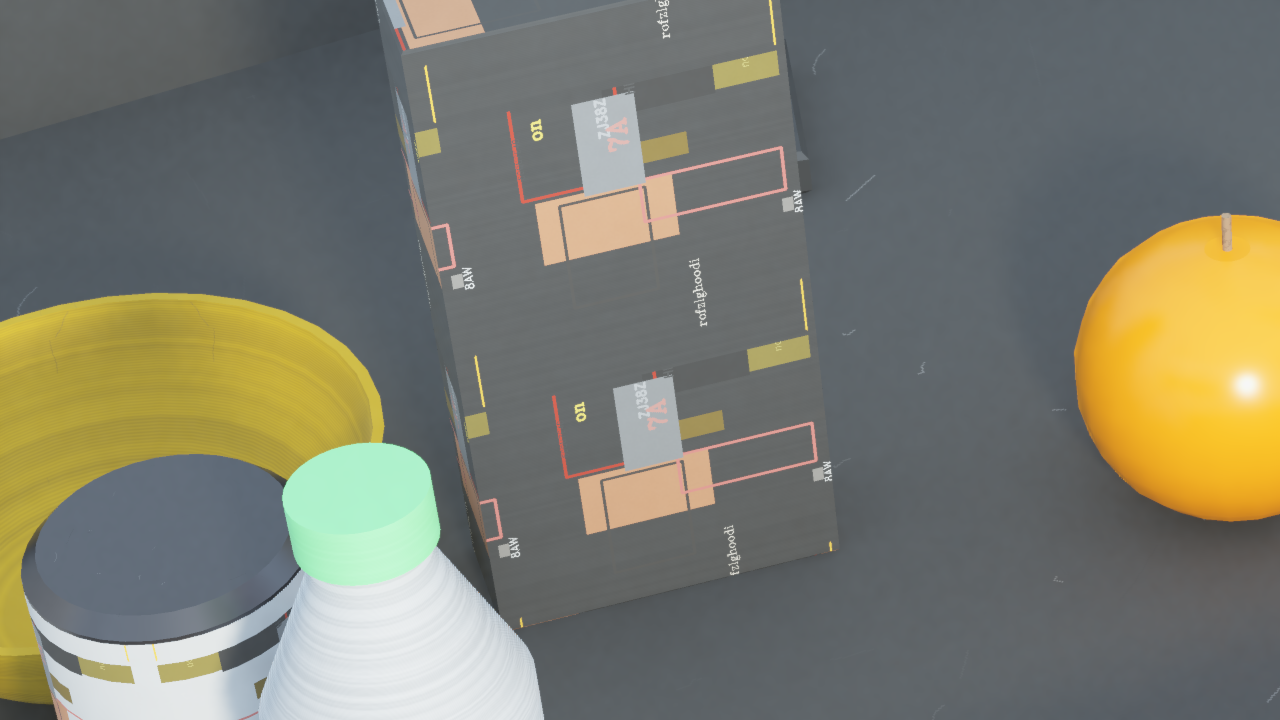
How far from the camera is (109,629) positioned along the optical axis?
0.835 m

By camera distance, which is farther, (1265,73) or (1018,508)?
(1265,73)

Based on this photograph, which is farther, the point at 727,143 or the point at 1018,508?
the point at 1018,508

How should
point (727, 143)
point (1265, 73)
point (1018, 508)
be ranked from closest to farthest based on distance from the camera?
1. point (727, 143)
2. point (1018, 508)
3. point (1265, 73)

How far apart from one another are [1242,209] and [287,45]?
328 mm

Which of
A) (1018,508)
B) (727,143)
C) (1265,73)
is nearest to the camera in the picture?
(727,143)

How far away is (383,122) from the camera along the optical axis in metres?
1.225

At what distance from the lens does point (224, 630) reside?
2.741 feet

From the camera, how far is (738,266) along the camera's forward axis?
962 mm

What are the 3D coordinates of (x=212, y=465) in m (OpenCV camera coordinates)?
(-0.097, 0.024, 0.876)

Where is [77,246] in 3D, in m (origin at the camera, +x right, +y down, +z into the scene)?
(-0.174, -0.035, 1.186)

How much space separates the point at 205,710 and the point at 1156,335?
0.272 meters

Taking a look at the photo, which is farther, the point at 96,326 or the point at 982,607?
the point at 96,326

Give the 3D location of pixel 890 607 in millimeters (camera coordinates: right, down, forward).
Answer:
(65, 64, 999)

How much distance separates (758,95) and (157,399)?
0.226m

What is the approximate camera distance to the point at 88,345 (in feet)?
3.517

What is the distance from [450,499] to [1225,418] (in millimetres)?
221

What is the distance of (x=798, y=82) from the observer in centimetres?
121.6

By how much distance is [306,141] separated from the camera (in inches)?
48.08

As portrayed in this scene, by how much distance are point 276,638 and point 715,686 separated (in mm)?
169

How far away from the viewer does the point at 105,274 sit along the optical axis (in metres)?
1.172

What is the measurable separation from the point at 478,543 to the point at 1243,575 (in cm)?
20.0

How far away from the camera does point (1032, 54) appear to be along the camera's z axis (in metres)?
1.213
